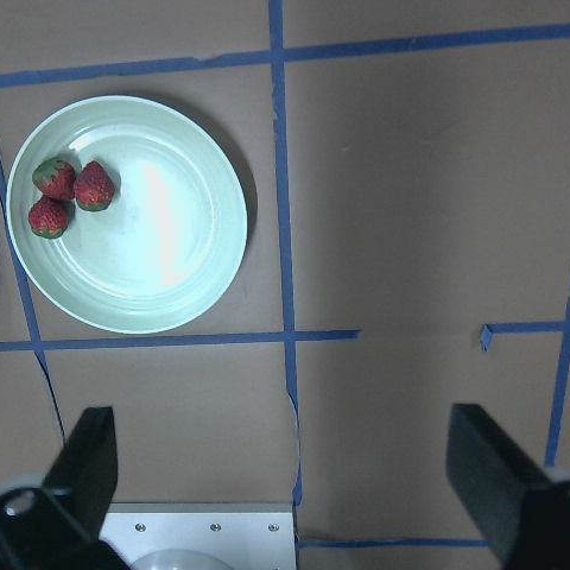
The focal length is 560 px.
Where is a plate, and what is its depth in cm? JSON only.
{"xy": [140, 266], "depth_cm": 48.1}
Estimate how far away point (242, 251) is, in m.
0.450
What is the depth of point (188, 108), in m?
0.436
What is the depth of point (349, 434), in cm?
53.4
